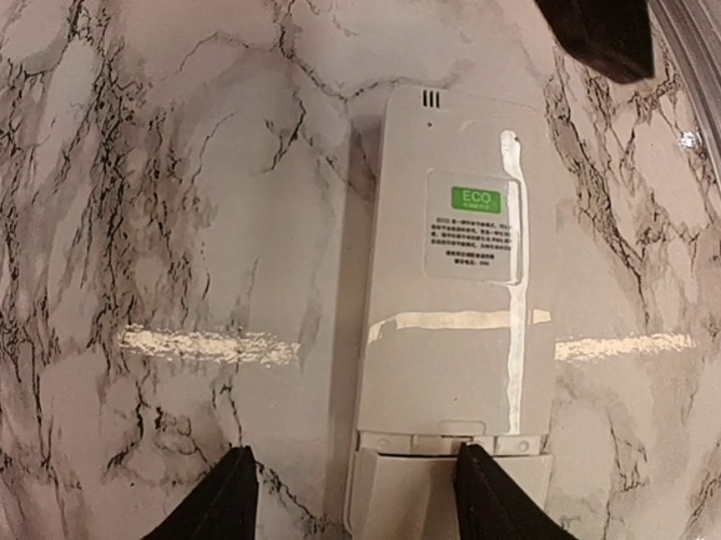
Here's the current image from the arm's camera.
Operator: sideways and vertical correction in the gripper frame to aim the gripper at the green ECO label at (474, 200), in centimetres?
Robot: 3.4 centimetres to the right / 5.2 centimetres up
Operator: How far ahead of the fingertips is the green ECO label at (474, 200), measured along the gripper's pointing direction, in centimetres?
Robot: 4.9 centimetres
